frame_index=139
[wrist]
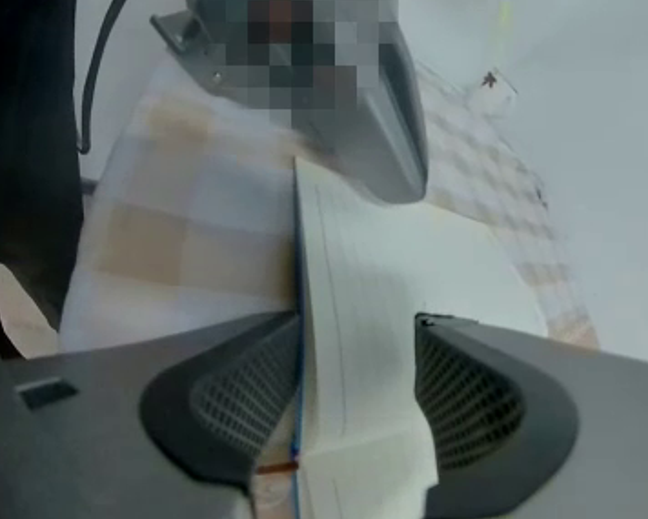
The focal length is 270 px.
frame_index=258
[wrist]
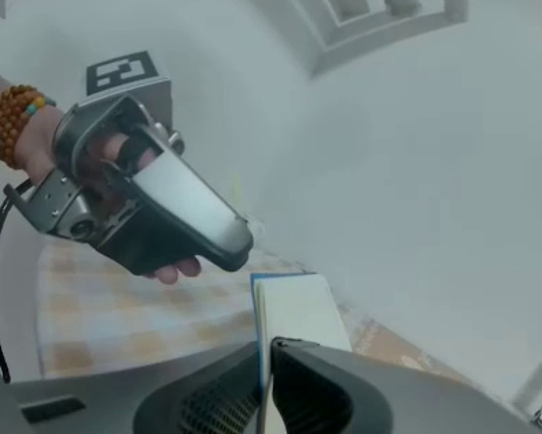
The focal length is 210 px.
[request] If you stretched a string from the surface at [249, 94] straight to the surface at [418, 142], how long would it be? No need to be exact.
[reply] around 51 cm
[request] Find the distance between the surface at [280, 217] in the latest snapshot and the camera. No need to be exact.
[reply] around 70 cm
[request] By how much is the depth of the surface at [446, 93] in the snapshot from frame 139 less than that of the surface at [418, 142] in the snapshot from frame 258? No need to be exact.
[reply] 11 cm
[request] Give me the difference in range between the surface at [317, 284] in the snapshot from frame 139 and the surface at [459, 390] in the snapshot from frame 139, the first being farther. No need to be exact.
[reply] around 5 cm
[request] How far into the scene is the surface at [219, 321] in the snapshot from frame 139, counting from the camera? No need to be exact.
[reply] around 11 cm
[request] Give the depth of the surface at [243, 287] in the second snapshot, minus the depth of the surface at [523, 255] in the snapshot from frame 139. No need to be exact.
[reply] 7 cm
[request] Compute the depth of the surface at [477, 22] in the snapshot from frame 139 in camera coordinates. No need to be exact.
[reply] around 35 cm
